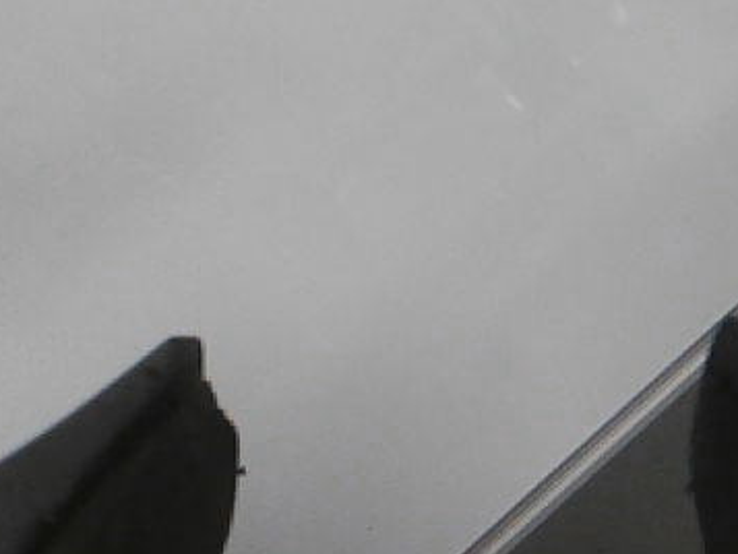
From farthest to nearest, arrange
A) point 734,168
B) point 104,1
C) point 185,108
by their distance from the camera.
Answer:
point 734,168
point 185,108
point 104,1

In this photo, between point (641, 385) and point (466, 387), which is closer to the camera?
point (466, 387)

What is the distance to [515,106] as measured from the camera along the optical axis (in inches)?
12.80

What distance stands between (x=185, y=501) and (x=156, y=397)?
1.2cm

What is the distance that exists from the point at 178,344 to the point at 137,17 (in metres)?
0.177

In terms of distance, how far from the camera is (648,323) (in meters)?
0.399

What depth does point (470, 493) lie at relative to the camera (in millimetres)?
404

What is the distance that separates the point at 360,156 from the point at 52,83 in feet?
0.300

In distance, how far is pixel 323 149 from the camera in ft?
1.006

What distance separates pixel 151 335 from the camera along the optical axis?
0.315 metres

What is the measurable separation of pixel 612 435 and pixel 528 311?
83mm

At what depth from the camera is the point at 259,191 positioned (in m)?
0.305

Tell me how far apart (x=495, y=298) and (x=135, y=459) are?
0.906 feet

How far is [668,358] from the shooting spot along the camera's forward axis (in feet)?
1.355

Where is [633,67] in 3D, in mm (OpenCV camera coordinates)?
(90, -71, 335)

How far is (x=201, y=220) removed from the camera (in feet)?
0.992

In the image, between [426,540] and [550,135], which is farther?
[426,540]

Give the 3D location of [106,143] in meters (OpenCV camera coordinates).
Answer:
(-0.070, -0.036, 0.280)

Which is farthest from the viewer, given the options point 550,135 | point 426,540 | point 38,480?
point 426,540

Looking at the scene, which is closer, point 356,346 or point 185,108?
point 185,108

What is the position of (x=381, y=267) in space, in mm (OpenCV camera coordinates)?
(4, -3, 336)

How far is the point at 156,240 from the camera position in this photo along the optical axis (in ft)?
0.985

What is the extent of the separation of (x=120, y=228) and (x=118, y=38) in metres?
0.055
